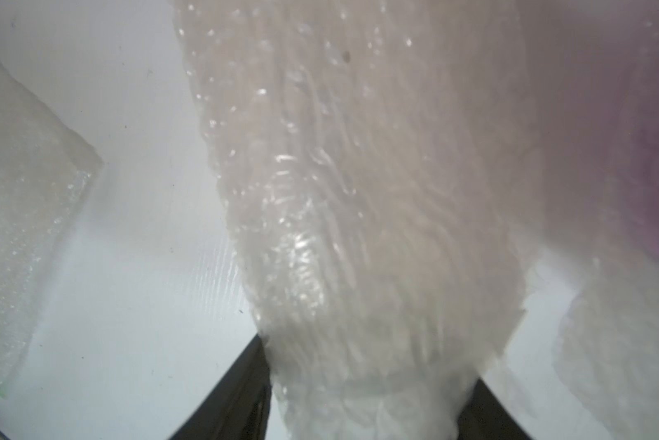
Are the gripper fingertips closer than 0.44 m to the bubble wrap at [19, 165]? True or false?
True
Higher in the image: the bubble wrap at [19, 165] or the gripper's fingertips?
The bubble wrap at [19, 165]
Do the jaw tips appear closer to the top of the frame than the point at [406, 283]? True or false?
False
